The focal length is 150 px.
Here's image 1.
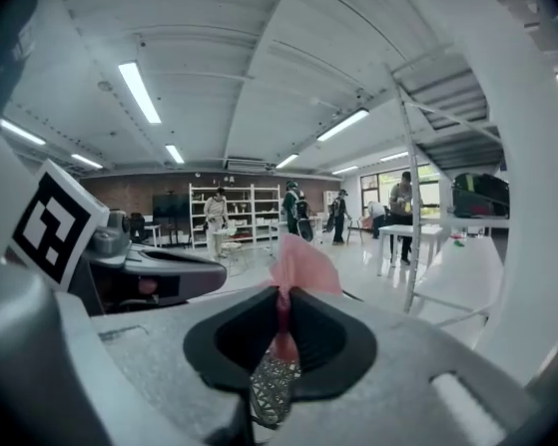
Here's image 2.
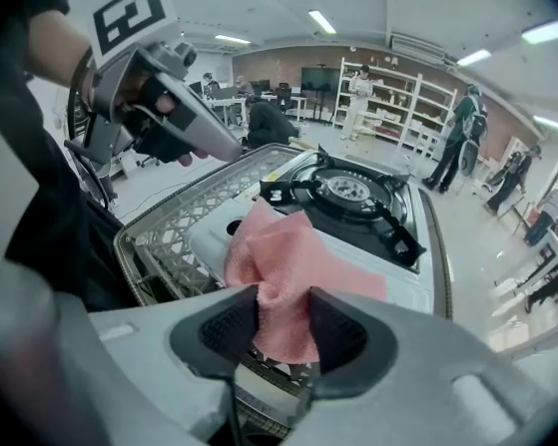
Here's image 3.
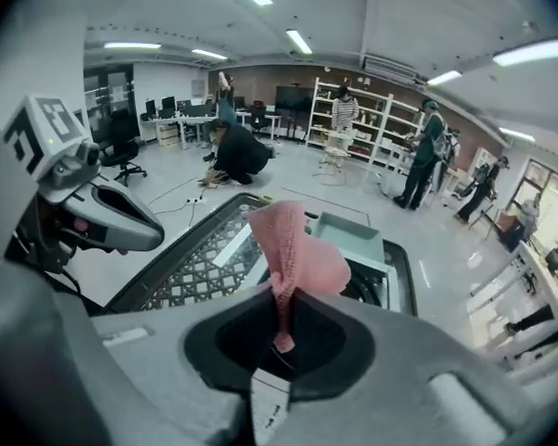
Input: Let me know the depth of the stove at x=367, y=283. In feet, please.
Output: 0.8ft
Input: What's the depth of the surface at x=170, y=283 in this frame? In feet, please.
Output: 0.9ft
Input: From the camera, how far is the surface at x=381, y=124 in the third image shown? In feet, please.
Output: 9.9ft
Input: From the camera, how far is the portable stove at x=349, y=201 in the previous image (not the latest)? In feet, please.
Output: 0.6ft
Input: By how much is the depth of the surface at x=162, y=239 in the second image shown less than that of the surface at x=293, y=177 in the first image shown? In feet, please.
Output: 17.3ft
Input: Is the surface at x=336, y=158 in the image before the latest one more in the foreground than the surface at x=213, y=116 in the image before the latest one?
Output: no
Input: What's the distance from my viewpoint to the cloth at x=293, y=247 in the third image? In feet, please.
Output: 0.3ft
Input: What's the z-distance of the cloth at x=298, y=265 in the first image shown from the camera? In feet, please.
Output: 0.3ft
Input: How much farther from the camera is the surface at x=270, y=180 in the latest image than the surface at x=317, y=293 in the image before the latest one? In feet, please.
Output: 6.8ft
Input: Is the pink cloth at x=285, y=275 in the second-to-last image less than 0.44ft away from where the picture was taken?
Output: yes
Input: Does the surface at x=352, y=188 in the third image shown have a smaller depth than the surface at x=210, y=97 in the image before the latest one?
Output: yes
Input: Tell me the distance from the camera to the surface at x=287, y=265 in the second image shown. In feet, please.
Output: 0.3ft
